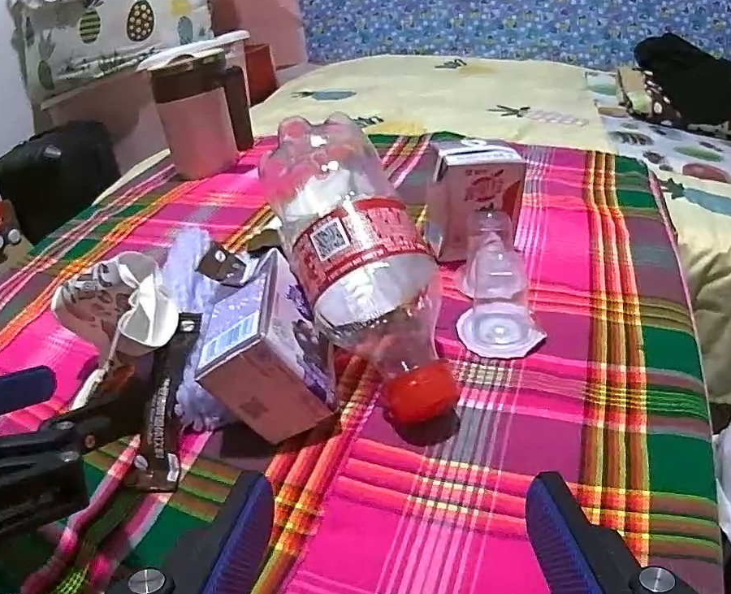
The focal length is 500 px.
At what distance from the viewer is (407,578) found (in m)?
0.152

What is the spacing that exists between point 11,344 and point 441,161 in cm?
32.7

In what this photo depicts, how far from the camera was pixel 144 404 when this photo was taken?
237mm

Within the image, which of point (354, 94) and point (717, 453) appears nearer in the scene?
point (717, 453)

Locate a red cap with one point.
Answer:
[421,395]

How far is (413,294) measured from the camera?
0.202 m

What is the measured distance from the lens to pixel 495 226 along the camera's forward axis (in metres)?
0.284

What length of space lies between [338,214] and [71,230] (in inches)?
15.51

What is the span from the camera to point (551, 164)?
45.0cm

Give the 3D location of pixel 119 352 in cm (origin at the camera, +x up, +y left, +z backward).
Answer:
(-2.2, 10.9, -20.2)

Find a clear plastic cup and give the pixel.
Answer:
(497, 299)

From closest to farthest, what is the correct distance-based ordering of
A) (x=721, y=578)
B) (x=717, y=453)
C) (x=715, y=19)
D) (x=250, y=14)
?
(x=721, y=578) → (x=717, y=453) → (x=715, y=19) → (x=250, y=14)

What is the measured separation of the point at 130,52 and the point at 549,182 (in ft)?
3.300

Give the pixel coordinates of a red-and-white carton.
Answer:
[477,197]

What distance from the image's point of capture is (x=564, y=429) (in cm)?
19.9

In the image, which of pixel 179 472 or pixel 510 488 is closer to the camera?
pixel 510 488

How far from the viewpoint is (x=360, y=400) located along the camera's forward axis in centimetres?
22.7

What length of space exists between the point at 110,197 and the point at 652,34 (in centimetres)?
136.3

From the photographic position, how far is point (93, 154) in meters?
0.989

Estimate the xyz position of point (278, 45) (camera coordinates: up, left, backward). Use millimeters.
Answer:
(863, 303, -1545)
